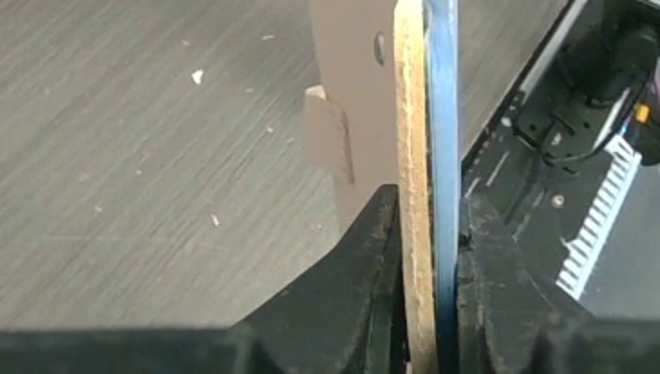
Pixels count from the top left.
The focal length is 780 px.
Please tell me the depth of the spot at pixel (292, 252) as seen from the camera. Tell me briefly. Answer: About 54.2 centimetres from the camera.
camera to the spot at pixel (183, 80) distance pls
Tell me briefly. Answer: 56.0 centimetres or so.
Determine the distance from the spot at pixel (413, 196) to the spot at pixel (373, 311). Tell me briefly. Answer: Looks like 2.9 centimetres.
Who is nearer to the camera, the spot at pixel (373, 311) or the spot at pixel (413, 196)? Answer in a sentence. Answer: It looks like the spot at pixel (373, 311) is nearer.
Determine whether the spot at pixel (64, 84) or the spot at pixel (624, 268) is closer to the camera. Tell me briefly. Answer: Should be the spot at pixel (64, 84).
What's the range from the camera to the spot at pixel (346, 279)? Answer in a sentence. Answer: It's roughly 9.9 centimetres from the lens.
